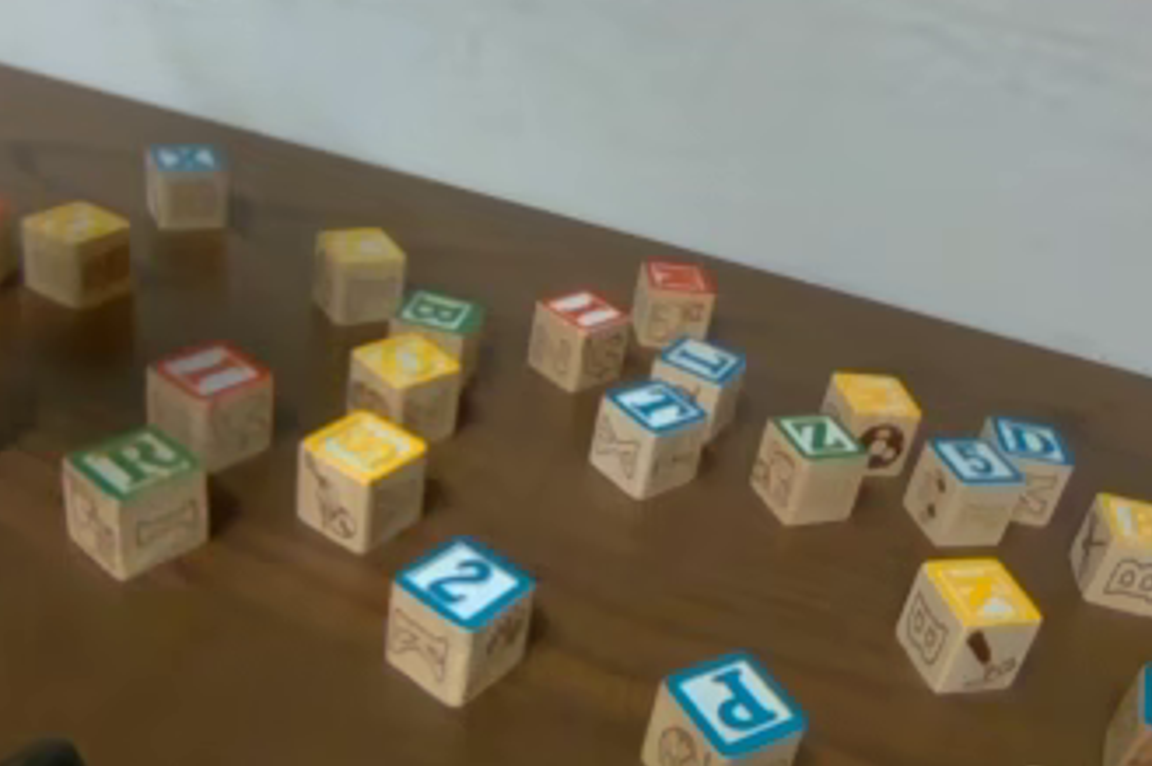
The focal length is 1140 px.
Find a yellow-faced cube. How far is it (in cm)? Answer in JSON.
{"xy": [1132, 543], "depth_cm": 40.7}
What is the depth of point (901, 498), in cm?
45.6
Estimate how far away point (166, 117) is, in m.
0.649
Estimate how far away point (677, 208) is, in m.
0.617
